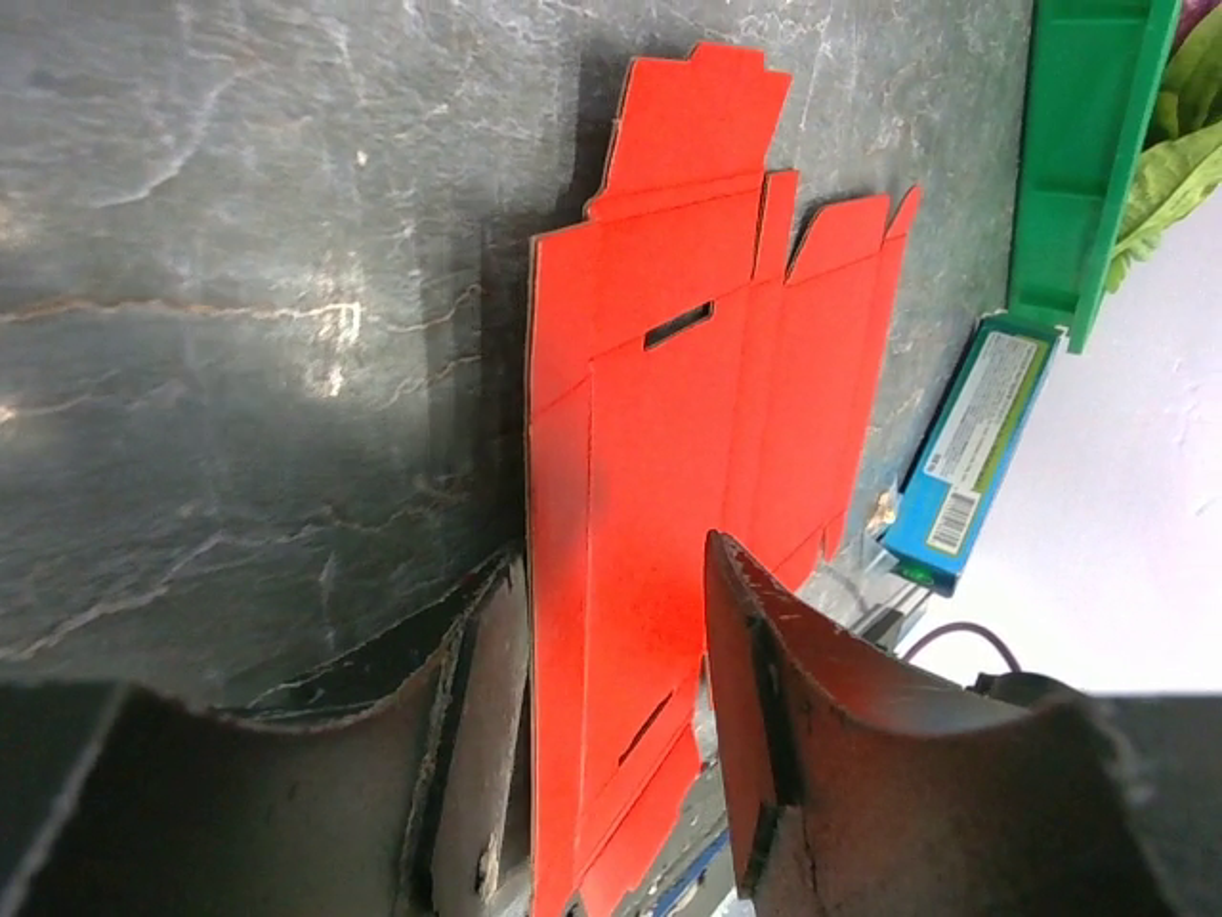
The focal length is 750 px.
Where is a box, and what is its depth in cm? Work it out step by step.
Pixel: (957, 476)
Edge pixels: (933, 433), (1006, 465)
Size in the image = √((1006 - 933)² + (465 - 433)²) = 80 px
Physical size ≈ 4.6 cm
Distance = focal length · physical size / size in the image = 750 · 4.6 / 80 = 43.1 cm
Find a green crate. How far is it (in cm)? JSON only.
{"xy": [1100, 52], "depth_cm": 36.3}
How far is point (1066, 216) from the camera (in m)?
0.469
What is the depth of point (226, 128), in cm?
8.2
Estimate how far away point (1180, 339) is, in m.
0.640
